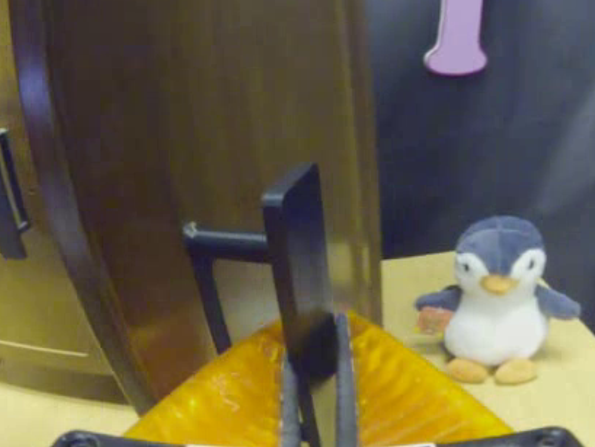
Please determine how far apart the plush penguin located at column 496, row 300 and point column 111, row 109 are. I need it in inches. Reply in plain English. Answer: Approximately 18.5 inches.
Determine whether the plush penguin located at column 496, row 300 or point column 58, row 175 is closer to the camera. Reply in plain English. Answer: Point column 58, row 175, I think.
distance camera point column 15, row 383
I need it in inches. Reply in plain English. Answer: The depth is 21.8 inches.
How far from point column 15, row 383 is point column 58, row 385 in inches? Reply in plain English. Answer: Somewhere around 3.0 inches.
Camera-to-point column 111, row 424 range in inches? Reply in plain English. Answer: Approximately 19.8 inches.
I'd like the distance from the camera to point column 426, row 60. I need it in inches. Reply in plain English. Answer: About 32.9 inches from the camera.
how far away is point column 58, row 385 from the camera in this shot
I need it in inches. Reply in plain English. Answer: 22.0 inches or so.
